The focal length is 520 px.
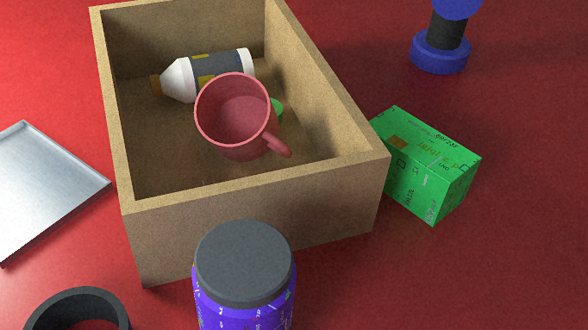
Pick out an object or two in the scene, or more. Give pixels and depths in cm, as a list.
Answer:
- tray (13, 190): 60.2 cm
- mug (238, 118): 66.7 cm
- box (423, 165): 56.8 cm

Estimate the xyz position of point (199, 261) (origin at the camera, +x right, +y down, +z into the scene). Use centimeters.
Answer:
(-7.0, 7.2, 38.0)

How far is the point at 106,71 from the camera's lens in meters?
0.585

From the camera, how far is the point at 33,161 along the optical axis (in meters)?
0.638

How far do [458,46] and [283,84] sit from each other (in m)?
0.278

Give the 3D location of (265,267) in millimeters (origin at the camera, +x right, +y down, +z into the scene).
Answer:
(-21, 76, 380)

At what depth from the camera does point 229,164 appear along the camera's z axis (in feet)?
2.146

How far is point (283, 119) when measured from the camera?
2.368ft

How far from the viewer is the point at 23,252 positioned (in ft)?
1.778

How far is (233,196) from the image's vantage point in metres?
0.471

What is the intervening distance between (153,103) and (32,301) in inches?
12.88

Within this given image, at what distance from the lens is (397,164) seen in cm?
59.8

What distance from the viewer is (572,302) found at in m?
0.545
